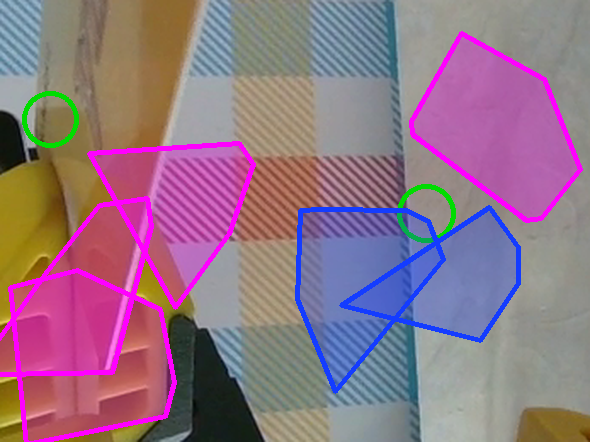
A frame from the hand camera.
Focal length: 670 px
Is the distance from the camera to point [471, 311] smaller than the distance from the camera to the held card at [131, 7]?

No

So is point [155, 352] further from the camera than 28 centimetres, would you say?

No

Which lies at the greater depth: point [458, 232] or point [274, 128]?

Point [274, 128]

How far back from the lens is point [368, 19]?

74.3 centimetres

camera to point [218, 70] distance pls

71.0 centimetres

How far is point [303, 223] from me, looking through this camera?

71.1 centimetres

